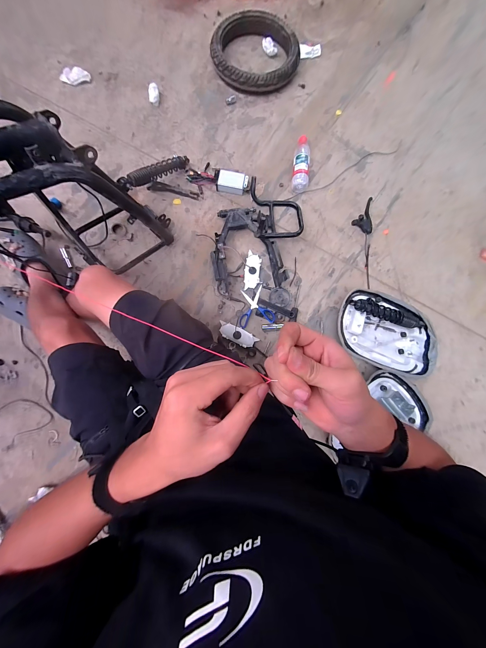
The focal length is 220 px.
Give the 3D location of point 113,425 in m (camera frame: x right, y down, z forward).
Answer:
(-0.228, 0.178, 0.395)

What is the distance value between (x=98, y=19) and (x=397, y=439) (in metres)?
1.771

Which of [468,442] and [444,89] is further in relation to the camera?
[444,89]

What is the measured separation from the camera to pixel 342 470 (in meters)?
0.243

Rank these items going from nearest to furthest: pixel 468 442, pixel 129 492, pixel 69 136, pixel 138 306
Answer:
pixel 129 492 → pixel 138 306 → pixel 468 442 → pixel 69 136

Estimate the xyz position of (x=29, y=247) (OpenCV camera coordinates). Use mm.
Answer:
(-697, -251, 732)

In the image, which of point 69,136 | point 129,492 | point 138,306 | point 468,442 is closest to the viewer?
point 129,492

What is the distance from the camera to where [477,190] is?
880mm

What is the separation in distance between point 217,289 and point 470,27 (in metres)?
1.515

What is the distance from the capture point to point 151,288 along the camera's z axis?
807mm

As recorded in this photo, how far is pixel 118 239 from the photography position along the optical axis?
0.838 m

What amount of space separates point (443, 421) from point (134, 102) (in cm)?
167.5

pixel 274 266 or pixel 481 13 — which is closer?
pixel 274 266

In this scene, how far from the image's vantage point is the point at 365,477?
0.759 feet

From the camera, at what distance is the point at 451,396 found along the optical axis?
79.1 centimetres

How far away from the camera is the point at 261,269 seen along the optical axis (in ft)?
2.782

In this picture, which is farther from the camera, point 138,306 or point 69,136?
point 69,136

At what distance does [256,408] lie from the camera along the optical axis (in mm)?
196

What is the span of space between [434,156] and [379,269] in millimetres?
513

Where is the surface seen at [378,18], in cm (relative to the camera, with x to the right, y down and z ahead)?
(57.9, -130.8, 96.2)

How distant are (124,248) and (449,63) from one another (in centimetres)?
152.6

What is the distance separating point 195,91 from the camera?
3.025 feet

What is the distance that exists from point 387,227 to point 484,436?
31.98 inches
